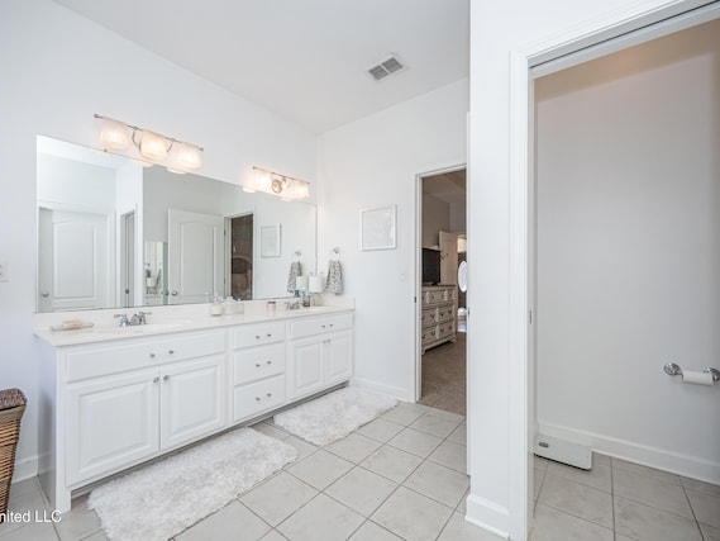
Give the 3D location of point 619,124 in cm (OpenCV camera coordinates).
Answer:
(165, -93, 207)

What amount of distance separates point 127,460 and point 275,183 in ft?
8.00

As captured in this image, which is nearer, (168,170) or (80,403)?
(80,403)

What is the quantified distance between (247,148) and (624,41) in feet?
8.86

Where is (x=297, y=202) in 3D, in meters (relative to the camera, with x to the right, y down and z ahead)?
(-0.68, -0.74, 3.48)

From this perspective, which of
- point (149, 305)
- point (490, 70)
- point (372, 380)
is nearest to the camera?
point (490, 70)

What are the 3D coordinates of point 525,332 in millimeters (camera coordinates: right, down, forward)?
(719, 268, 1410)

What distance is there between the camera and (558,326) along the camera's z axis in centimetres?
228

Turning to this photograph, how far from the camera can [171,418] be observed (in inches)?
75.4

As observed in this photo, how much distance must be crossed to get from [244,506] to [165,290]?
1.62 m

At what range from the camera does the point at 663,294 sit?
1.95m

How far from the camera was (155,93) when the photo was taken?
2.37 metres

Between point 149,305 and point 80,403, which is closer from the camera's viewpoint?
point 80,403

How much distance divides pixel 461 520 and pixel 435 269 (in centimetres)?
426

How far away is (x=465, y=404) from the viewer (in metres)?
2.87

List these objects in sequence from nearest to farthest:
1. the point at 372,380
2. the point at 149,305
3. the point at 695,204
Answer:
the point at 695,204 < the point at 149,305 < the point at 372,380

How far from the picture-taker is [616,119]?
208 centimetres

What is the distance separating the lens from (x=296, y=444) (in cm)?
219

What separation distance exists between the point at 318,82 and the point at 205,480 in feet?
9.73

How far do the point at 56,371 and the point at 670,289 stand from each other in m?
3.34

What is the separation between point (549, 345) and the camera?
7.56ft

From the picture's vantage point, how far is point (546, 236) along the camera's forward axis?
7.60 feet

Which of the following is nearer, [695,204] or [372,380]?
[695,204]
